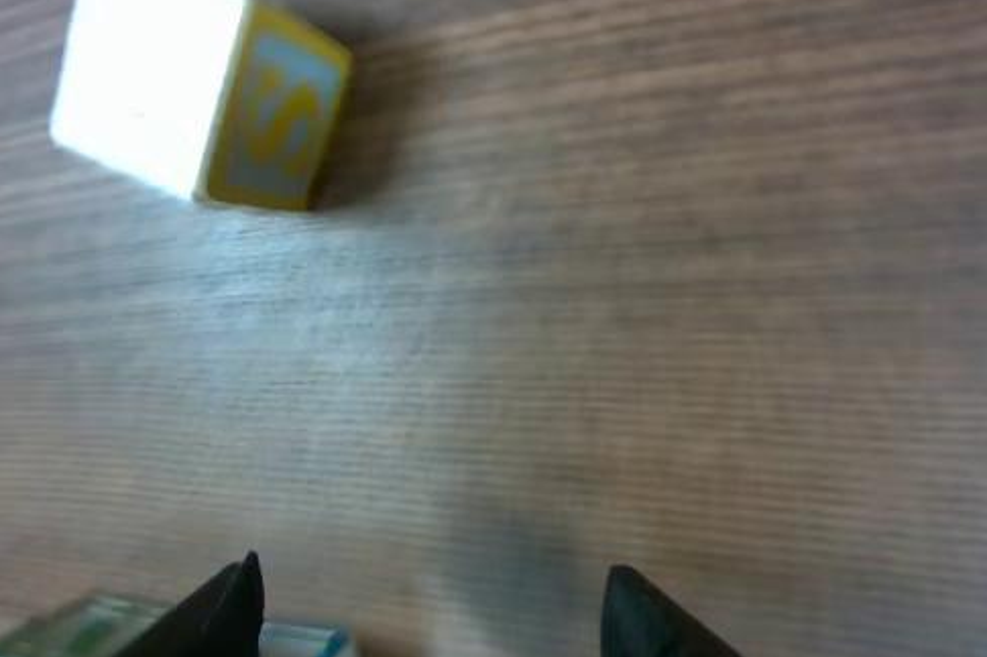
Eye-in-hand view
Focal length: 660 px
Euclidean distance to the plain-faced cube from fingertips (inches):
3.2
